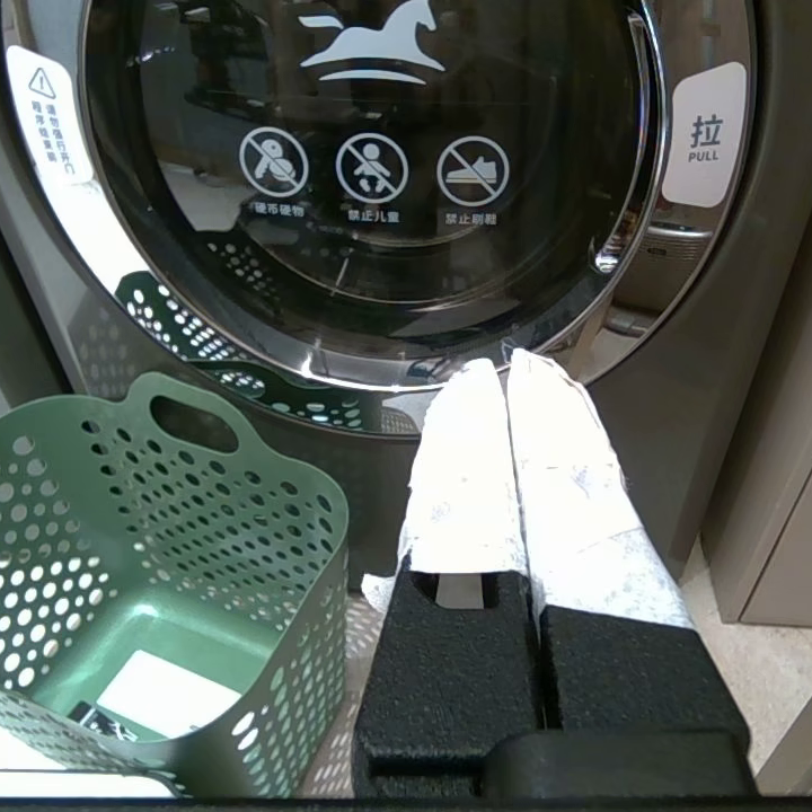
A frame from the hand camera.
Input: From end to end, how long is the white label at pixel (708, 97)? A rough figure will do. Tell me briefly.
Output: Best guess, 9 centimeters.
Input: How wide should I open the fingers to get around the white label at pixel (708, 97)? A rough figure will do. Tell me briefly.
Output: Close to 5 centimeters.
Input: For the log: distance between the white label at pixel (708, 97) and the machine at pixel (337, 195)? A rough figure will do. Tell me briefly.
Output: Straight line: 27 centimeters.
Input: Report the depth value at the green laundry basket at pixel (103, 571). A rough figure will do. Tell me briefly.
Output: I'd estimate 86 centimeters.
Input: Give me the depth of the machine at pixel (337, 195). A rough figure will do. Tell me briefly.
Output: 56 centimeters, roughly.
